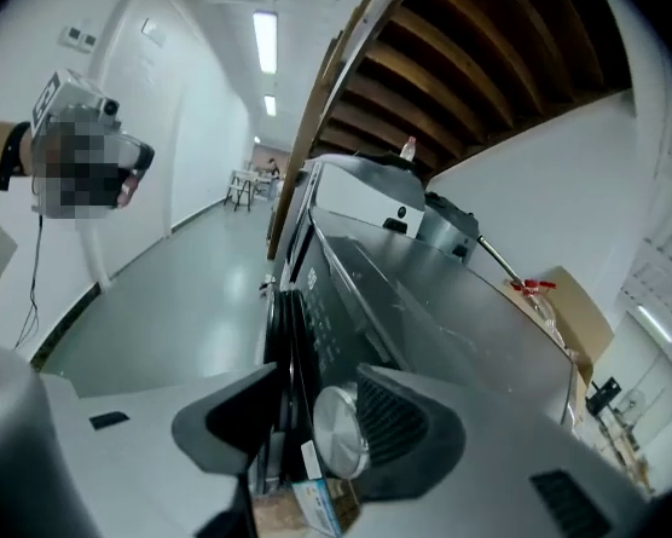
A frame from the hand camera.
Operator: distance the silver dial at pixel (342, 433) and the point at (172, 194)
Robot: approx 2.36 m
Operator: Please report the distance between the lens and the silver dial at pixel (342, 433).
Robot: Maybe 0.09 m.
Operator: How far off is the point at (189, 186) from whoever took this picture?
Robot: The camera is 1.72 m from the point at (189, 186).
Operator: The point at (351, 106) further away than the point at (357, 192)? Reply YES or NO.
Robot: YES.
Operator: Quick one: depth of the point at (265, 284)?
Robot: The camera is 1.33 m from the point at (265, 284).
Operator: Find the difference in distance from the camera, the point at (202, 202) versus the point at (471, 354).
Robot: Around 2.07 m deeper.
